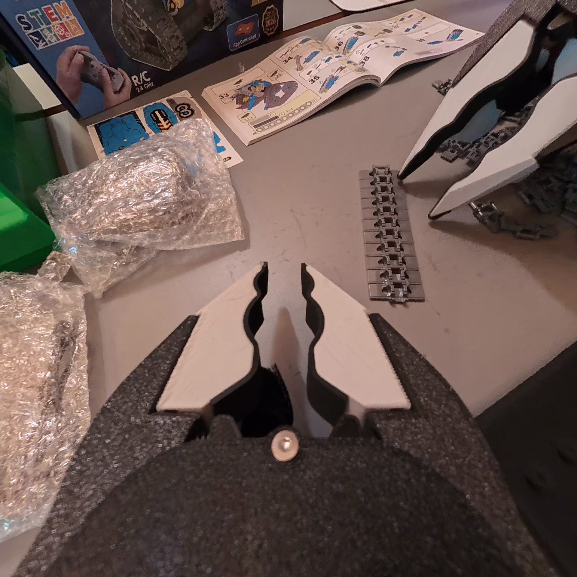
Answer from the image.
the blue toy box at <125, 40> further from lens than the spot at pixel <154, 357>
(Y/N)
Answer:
Y
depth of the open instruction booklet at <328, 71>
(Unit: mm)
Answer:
282
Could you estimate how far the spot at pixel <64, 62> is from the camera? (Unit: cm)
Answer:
25.6
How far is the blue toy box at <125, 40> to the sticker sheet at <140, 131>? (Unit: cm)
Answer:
9.6
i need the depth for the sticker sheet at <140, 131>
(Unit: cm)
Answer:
28.3
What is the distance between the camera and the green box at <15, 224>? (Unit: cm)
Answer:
16.1
